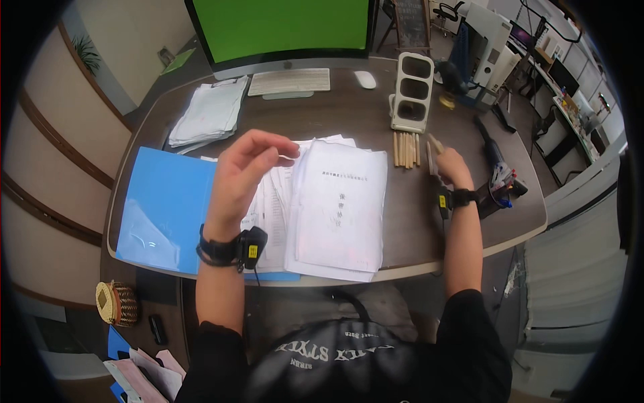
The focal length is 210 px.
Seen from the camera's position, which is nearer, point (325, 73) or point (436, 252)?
point (436, 252)

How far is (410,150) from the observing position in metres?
0.517

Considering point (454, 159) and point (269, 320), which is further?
point (269, 320)

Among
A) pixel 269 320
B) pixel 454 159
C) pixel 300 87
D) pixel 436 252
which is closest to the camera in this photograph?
pixel 454 159

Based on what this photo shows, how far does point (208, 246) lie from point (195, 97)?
2.254 feet

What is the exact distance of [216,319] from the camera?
0.287 meters

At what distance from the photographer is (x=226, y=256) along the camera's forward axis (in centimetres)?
27.4

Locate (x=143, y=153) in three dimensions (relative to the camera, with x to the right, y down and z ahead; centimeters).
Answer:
(-48.4, -13.7, 41.0)

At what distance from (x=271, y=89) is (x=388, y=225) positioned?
22.64 inches

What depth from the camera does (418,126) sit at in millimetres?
528

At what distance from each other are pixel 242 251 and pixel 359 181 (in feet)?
1.048

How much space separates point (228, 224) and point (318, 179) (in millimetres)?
277

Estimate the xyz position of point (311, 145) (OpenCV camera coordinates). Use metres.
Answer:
(-0.016, -0.141, 0.495)

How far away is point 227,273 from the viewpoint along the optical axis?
0.280m

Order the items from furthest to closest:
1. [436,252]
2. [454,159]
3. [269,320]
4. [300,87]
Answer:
1. [300,87]
2. [269,320]
3. [436,252]
4. [454,159]

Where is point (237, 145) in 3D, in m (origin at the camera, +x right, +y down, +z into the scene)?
(-0.095, -0.068, 0.227)

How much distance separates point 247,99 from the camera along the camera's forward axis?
0.632 meters

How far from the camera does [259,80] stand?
646 millimetres

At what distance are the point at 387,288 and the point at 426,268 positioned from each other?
0.499ft

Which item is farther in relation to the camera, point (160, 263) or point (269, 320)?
point (269, 320)

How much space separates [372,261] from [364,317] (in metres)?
0.189

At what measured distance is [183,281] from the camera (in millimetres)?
545

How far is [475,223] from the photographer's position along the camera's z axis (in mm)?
335
